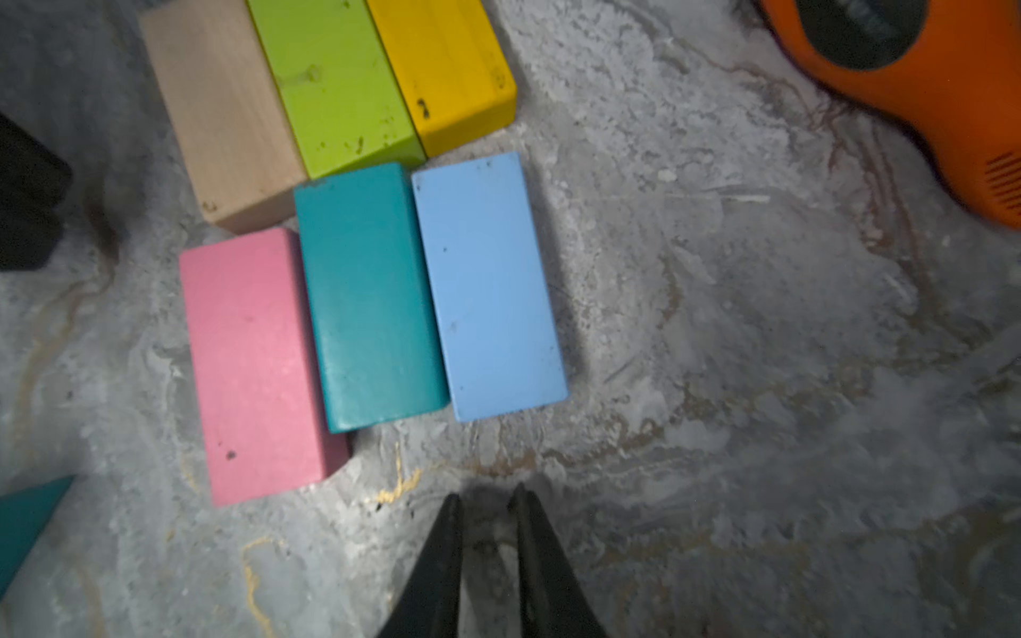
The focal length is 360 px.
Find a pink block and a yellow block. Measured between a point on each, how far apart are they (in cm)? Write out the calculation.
Pink block: at (271, 446), depth ≈ 8.5 cm
Yellow block: at (444, 54), depth ≈ 9.5 cm
Difference across the image ≈ 10.1 cm
Depth difference = 9.5 - 8.5 = 1.0 cm
Distance = √(difference across the image² + depth difference²) = √(10.1² + 1.0²) = 10.1 cm
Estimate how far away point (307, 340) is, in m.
0.09
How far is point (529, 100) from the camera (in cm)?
10.7
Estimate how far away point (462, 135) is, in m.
0.10
